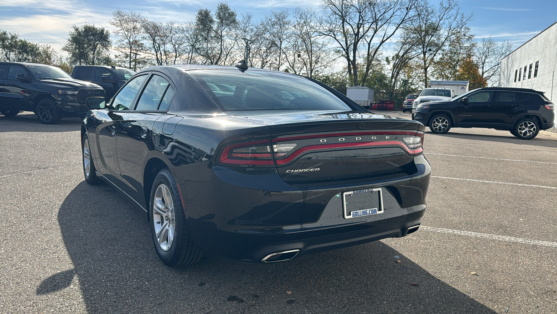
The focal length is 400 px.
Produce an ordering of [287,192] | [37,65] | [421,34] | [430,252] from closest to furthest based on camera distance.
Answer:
1. [287,192]
2. [430,252]
3. [37,65]
4. [421,34]

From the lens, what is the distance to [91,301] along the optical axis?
95.6 inches

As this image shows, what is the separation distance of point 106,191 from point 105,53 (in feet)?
186

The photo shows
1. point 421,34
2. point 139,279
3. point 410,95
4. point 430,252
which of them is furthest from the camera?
point 421,34

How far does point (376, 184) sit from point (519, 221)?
2665 mm

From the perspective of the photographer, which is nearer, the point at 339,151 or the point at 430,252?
the point at 339,151

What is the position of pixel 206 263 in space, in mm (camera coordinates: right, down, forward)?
(-535, 795, 3025)

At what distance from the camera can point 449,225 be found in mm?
4098

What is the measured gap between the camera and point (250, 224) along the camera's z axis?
2.30m

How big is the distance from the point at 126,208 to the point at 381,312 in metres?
3.02

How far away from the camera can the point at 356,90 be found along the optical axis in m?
35.3

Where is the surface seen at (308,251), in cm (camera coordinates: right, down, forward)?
(18, 56, 239)

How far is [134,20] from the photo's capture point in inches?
2005

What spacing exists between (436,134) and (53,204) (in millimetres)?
13140

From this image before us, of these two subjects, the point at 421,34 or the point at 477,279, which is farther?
the point at 421,34

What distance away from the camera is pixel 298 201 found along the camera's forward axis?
2.30m

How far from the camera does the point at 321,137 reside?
2.38 metres

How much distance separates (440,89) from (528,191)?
20.7 metres

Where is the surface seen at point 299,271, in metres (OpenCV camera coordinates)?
(0.15, 0.83, 2.95)

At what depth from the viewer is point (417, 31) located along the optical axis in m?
44.8

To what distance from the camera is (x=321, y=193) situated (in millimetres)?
2350

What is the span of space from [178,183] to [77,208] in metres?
2.26

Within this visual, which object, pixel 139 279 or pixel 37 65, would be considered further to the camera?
pixel 37 65
